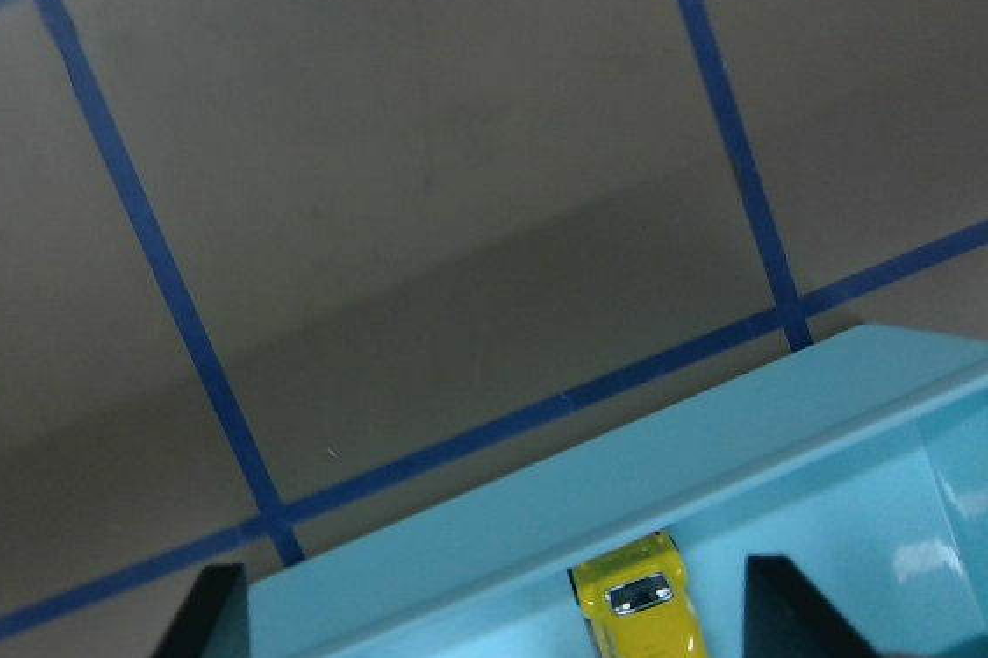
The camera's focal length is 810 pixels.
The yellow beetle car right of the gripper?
Yes

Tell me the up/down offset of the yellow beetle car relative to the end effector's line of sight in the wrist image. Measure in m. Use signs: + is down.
0.082

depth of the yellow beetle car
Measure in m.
0.329

